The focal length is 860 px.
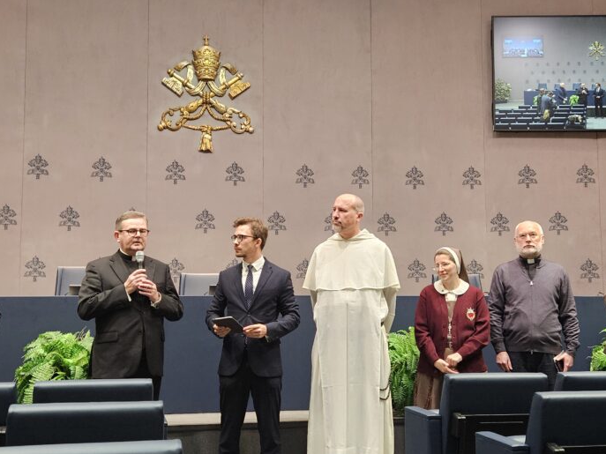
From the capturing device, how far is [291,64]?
9.09 m

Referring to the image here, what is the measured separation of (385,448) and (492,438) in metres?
2.07

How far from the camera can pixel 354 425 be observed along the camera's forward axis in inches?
203

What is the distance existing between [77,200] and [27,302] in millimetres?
2788

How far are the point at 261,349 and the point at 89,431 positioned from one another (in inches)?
105

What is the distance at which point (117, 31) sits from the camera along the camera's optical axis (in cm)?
879

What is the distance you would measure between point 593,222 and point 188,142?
4.38 metres

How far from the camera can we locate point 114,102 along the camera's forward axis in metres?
8.72

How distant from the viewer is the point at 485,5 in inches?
367

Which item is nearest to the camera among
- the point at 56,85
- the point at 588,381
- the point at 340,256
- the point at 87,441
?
the point at 87,441

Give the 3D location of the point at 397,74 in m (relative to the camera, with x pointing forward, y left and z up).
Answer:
(9.20, -1.02, 1.65)

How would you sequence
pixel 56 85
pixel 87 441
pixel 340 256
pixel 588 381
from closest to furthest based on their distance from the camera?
1. pixel 87 441
2. pixel 588 381
3. pixel 340 256
4. pixel 56 85

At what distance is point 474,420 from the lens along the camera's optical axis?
3.71m

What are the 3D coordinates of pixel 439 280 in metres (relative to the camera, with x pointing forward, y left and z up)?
(5.41, -0.87, -0.34)

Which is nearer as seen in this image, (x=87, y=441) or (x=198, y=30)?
(x=87, y=441)

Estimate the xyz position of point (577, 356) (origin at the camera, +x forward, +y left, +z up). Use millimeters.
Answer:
(6453, -2067, -976)

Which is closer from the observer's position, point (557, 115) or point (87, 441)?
point (87, 441)

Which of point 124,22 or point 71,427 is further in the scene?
point 124,22

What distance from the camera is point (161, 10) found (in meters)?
8.89

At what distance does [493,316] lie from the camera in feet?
17.8

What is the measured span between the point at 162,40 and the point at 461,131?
3.32 m

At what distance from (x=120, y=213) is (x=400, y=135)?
3055mm

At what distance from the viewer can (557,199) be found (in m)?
9.14
